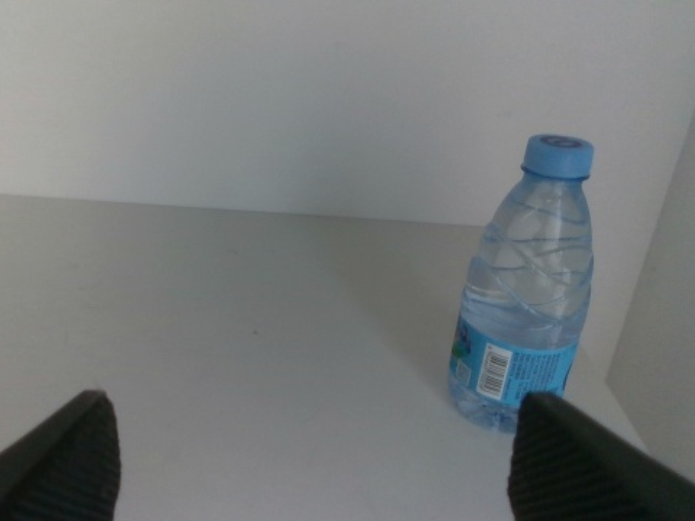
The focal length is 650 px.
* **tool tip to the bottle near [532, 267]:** 24.7 cm
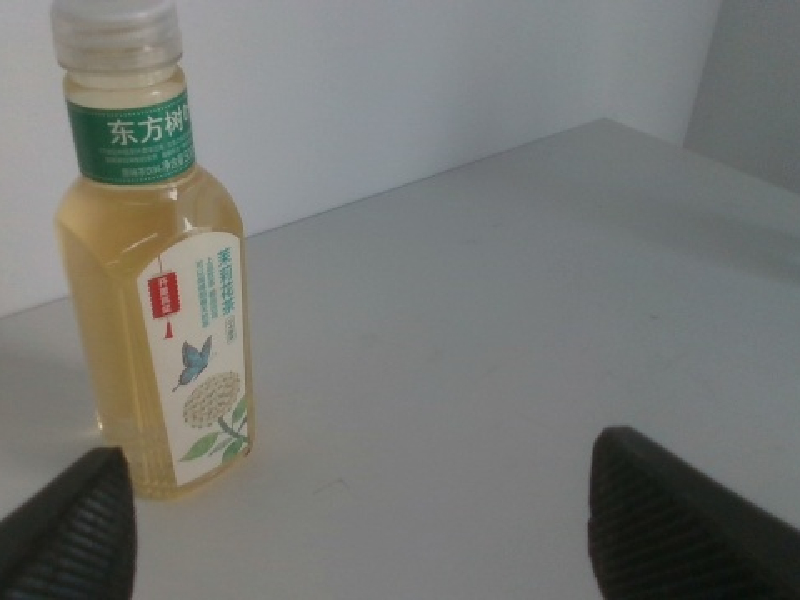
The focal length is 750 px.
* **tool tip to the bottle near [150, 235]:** 17.2 cm
